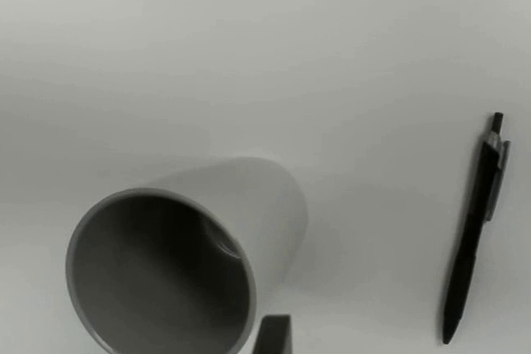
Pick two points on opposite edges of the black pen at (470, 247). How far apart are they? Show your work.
Real span ≈ 13.7 cm
Opposite edges: (448, 342), (502, 117)
Span in pixels = sqrt((502 - 448)^2 + (342 - 117)^2) = 231 px
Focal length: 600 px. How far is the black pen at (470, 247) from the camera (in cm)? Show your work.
Distance = focal length * real span / span in pixels = 600 * 13.7 / 231 = 35.6 cm
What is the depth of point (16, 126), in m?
0.374
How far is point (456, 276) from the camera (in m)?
0.359
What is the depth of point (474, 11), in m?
0.315
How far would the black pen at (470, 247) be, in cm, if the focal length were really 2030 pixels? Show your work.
Distance = focal length * real span / span in pixels = 2030 * 13.7 / 231 = 120.4 cm
